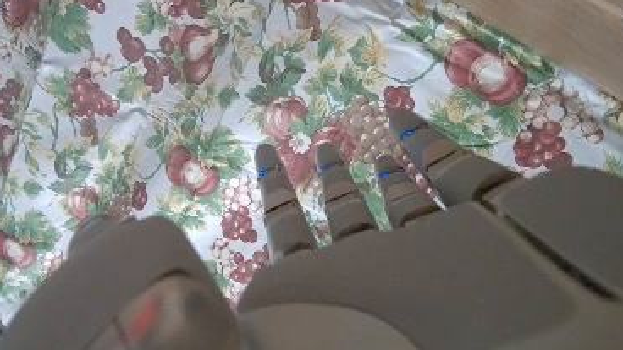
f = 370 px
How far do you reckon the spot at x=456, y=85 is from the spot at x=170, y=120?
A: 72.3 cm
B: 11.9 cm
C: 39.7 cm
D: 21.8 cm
C
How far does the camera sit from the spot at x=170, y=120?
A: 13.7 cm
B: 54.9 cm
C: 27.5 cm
B
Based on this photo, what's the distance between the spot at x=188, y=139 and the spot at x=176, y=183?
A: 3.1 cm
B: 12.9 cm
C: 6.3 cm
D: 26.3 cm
C
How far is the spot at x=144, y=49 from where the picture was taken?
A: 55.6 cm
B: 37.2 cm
A
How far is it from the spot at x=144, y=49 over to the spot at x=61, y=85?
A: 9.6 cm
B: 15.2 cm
B
